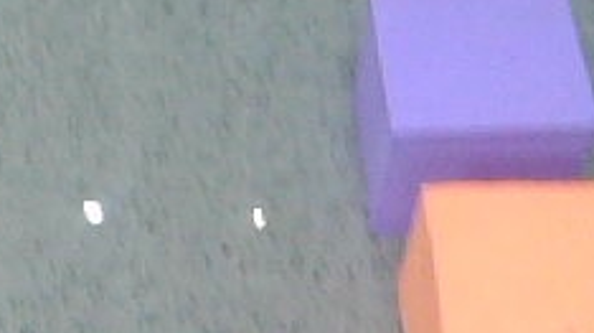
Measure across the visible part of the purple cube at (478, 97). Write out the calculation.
True size ≈ 7.3 cm
Edge pixels: (359, 113), (590, 84)
Apparent size = √((590 − 359)² + (113 − 84)²) = 233 px
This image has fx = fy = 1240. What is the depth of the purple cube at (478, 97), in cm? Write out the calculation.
Distance = focal length × true size / apparent size = 1240 × 7.3 / 233 = 38.8 cm
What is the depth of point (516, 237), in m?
0.343
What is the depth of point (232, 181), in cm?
43.4
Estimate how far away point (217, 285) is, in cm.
41.1
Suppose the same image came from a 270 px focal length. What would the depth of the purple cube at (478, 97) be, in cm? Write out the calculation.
Distance = focal length × true size / apparent size = 270 × 7.3 / 233 = 8.5 cm
